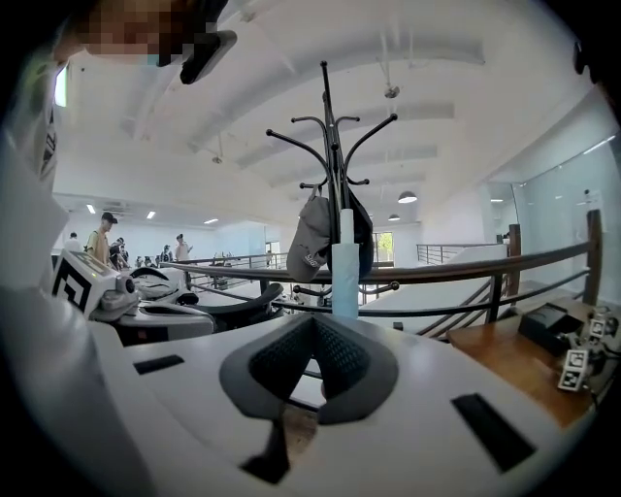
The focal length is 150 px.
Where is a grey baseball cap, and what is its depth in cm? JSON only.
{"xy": [309, 248], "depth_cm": 38.6}
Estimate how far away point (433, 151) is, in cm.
280.0
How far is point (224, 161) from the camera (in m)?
3.12
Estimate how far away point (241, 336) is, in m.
0.07
